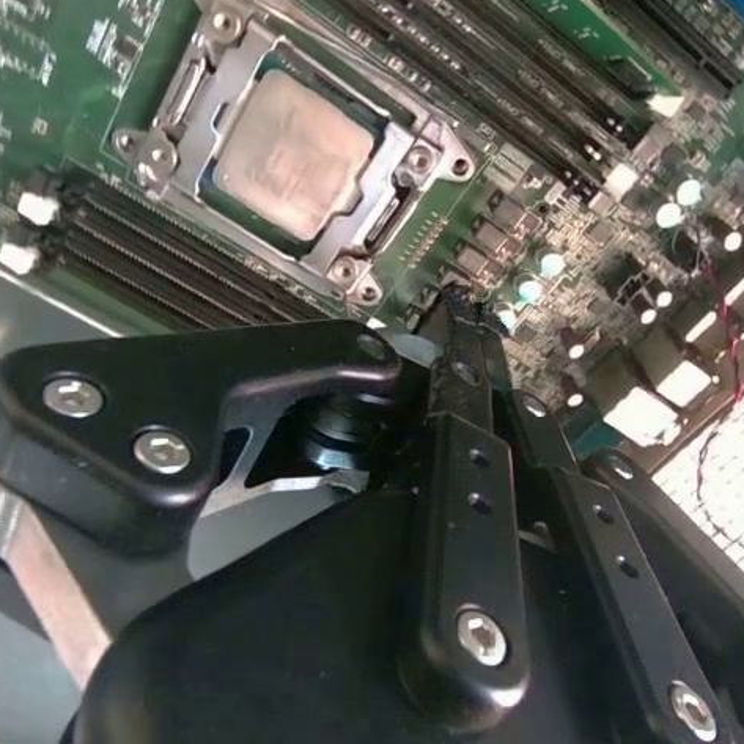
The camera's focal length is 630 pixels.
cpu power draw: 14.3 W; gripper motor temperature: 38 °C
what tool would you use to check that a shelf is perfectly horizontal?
a spirit level
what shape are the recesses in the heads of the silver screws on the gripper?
hexagonal
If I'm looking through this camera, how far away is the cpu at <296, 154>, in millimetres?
196 millimeters.
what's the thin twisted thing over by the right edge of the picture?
a red and black wire
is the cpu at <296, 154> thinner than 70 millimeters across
Yes.
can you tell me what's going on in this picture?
a black robot gripper is reaching over a green computer motherboard with a processor in its socket and rows of memory slots.
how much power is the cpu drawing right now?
the cpu is drawing 14.3 W.
